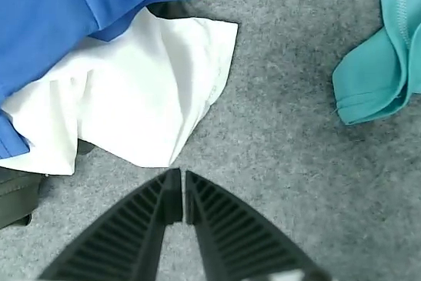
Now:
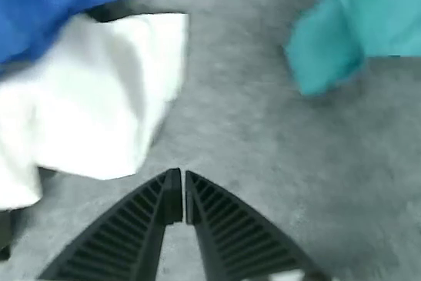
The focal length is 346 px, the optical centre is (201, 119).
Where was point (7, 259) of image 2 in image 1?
[26, 225]
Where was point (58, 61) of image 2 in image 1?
[125, 46]
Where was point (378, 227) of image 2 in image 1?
[388, 264]
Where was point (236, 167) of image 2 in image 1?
[260, 179]
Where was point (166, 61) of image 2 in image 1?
[215, 66]
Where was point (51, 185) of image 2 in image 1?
[79, 163]
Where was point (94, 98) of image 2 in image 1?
[148, 87]
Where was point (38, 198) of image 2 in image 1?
[72, 170]
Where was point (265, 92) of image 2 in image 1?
[302, 113]
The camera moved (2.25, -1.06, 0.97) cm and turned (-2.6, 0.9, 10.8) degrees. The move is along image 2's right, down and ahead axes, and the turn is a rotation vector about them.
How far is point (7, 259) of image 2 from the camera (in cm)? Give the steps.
Match in image 1: (26, 225)
Lens distortion: small
With the camera's turn undone = (26, 225) rotated by (2.6, -0.9, -10.8) degrees = (43, 240)
Disparity in x = 43 - 7 = 36 px
Pixels from centre = 43 - 201 = -158 px
Depth = (focal length * move right - pixels from centre * move ahead) / disparity = (346 * 2.25 - (-158) * 0.97) / 36 = (778.5 - (-153.26)) / 36 = 931.76 / 36 = 25.9 cm
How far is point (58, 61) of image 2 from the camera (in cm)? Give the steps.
Match in image 1: (125, 46)
Lens distortion: small
With the camera's turn undone = (125, 46) rotated by (2.6, -0.9, -10.8) degrees = (105, 46)
Disparity in x = 105 - 58 = 47 px
Pixels from centre = 105 - 201 = -96 px
Depth = (focal length * move right - pixels from centre * move ahead) / disparity = (346 * 2.25 - (-96) * 0.97) / 47 = (778.5 - (-93.12)) / 47 = 871.62 / 47 = 18.5 cm
